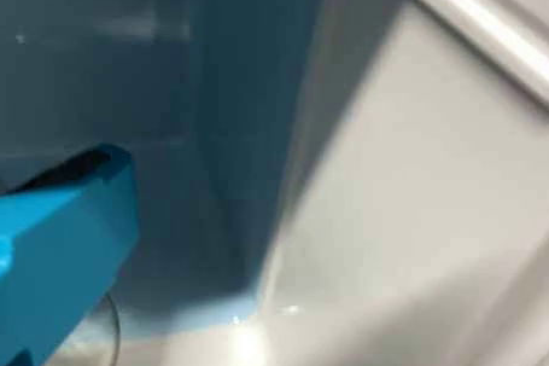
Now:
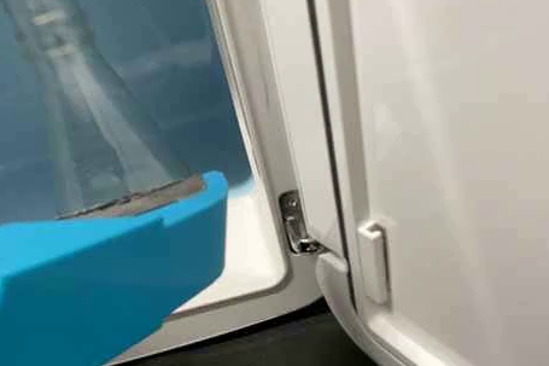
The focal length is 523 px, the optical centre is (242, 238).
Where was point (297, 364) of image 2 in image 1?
out of view
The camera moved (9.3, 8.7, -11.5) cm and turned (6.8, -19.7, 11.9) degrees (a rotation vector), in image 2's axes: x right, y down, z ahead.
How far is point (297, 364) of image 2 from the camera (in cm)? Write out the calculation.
In image 1: out of view, so can't triangulate
Estimated depth ≈ 24.5 cm
